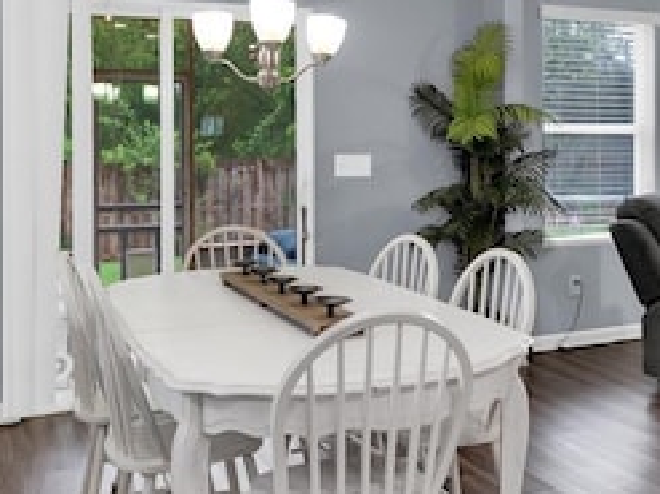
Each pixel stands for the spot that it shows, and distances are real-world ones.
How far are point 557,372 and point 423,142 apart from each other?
1.55 meters

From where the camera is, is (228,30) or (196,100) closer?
(228,30)

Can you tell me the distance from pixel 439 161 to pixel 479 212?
49cm

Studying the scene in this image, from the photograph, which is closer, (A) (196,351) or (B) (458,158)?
(A) (196,351)

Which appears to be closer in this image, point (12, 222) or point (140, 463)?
point (140, 463)

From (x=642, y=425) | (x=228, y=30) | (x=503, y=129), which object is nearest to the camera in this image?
(x=228, y=30)

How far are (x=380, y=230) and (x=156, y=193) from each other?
1333 millimetres

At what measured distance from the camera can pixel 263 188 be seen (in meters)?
4.95

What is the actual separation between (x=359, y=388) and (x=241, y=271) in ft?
5.24

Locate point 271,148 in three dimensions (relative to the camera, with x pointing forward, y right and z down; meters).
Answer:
(4.95, -0.33, -0.56)

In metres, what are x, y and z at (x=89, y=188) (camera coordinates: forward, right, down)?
(4.53, -1.21, -0.31)

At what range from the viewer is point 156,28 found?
4.61 meters

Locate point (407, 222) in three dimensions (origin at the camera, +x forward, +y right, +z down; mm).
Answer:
(5292, 465, -156)

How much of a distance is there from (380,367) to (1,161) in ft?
9.15

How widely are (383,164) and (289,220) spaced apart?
2.18 ft

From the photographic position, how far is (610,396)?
471 cm

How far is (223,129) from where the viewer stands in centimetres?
482

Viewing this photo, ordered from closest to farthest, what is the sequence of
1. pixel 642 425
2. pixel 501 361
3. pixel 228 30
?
pixel 501 361
pixel 228 30
pixel 642 425

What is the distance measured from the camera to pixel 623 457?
3834mm

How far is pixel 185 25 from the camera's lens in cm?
467

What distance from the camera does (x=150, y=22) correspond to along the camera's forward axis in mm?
4607

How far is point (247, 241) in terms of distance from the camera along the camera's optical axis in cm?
467

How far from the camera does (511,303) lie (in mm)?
3165
